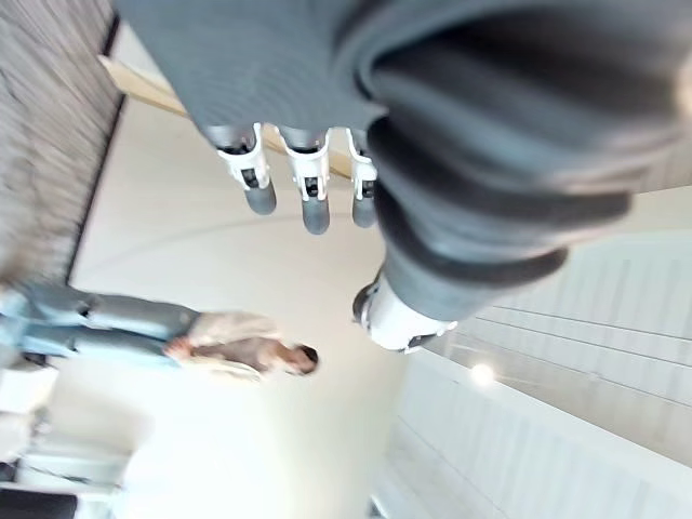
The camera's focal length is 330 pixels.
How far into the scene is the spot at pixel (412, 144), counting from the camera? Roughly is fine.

7 cm

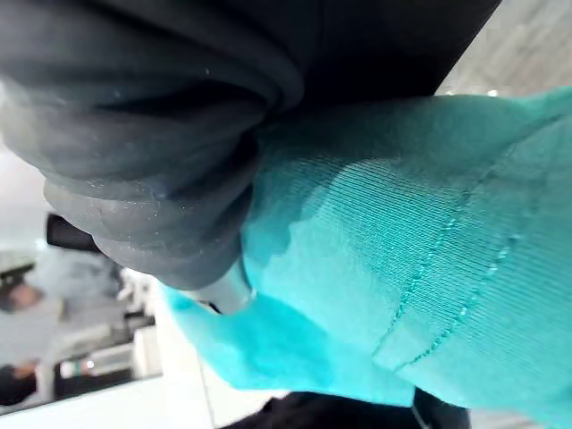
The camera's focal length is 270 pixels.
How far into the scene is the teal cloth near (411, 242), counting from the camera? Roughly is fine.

6 cm

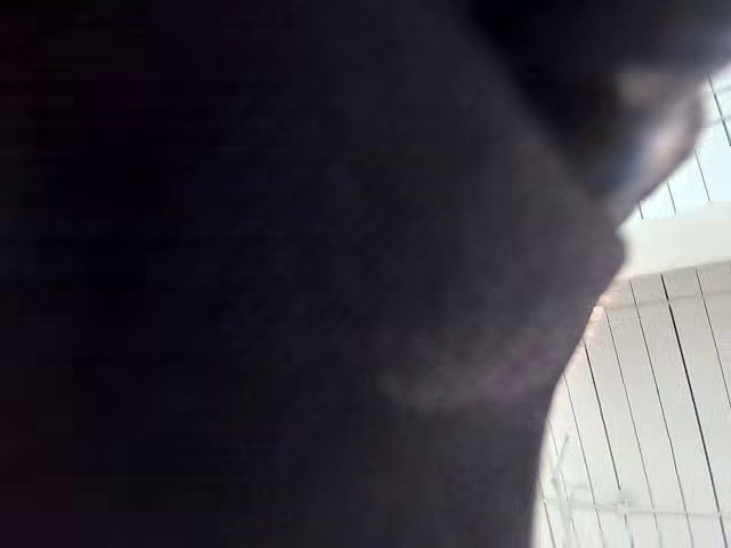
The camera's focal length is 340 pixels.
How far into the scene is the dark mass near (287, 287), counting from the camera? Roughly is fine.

5 cm

